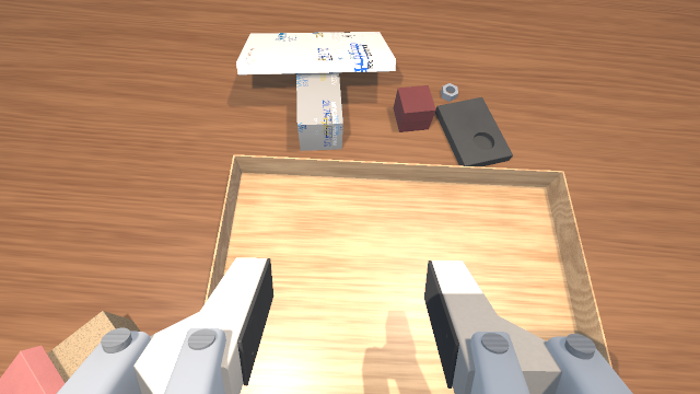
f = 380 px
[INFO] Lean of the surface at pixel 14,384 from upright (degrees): 61
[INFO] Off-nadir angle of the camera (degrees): 26
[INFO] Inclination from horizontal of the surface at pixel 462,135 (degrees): 0
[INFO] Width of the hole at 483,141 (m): 0.026
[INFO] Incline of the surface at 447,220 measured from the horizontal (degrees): 0
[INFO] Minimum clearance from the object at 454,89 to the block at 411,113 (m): 0.030
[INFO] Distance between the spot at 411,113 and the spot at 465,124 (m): 0.074
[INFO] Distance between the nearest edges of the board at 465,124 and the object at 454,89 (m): 0.011
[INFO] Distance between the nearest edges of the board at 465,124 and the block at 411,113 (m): 0.014
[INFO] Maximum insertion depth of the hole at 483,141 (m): 0.007
